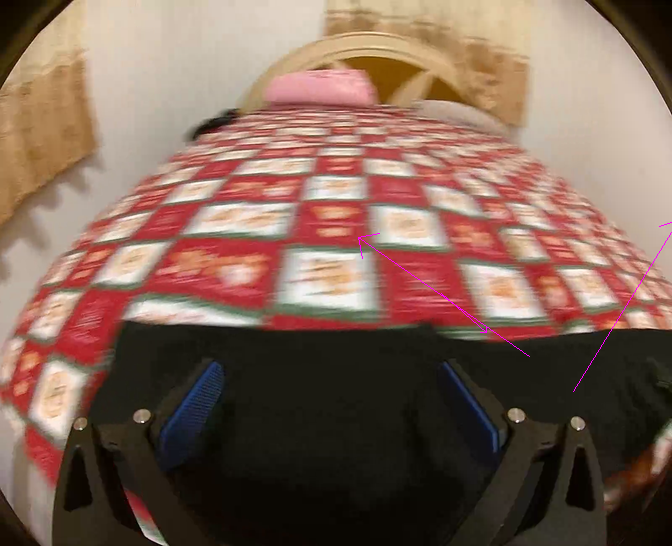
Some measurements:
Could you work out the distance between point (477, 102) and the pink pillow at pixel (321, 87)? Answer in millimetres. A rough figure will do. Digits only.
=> 1091
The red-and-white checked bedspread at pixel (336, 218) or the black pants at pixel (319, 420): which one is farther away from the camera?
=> red-and-white checked bedspread
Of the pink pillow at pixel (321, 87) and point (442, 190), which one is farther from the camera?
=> pink pillow at pixel (321, 87)
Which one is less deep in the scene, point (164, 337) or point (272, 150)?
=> point (164, 337)
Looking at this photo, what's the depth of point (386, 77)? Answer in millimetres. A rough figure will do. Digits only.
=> 1214
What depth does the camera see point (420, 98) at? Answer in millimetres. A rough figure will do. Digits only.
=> 1288
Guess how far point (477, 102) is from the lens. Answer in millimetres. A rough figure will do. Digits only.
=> 1190
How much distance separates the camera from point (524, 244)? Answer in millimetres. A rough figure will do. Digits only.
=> 287
